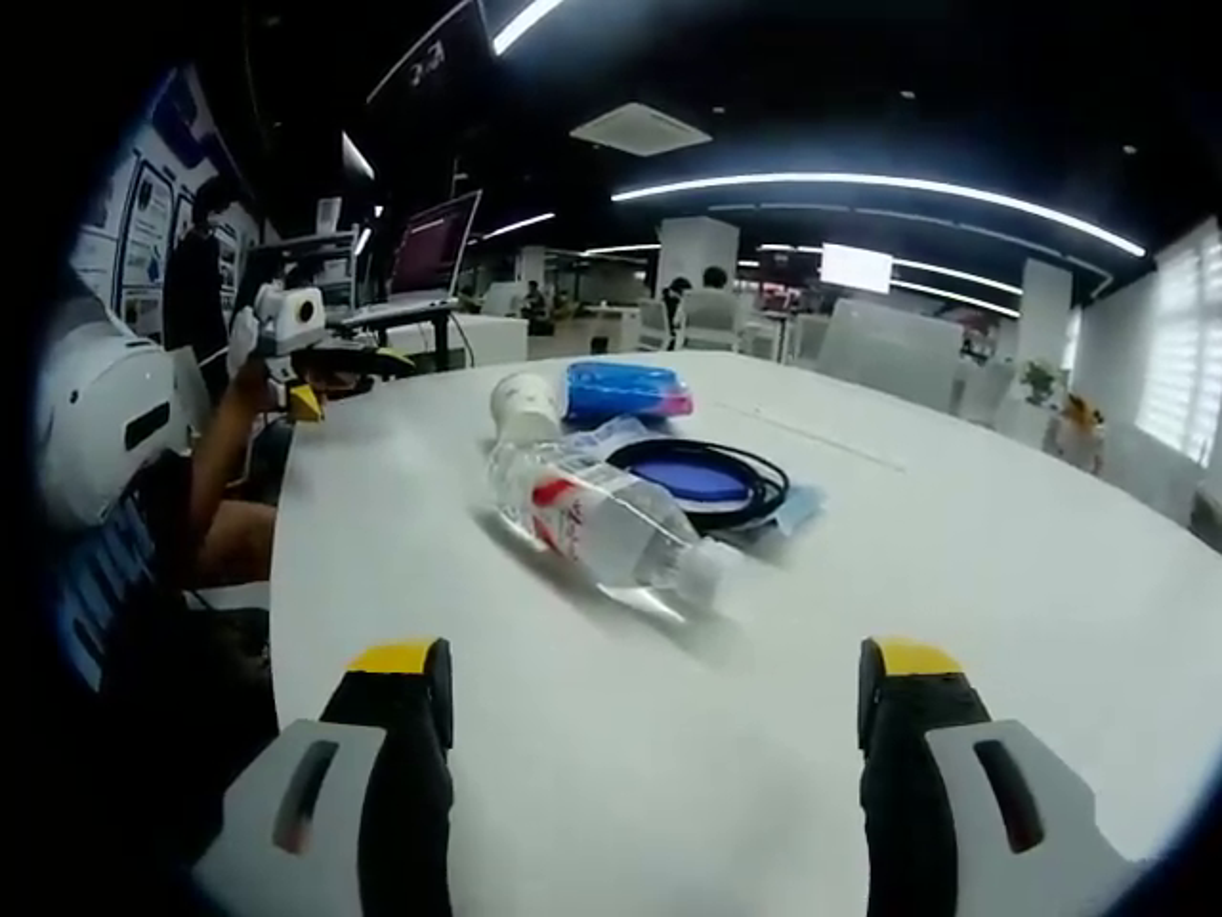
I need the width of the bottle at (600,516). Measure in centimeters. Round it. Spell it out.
Six centimetres
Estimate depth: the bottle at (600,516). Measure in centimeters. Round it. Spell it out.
Twenty centimetres
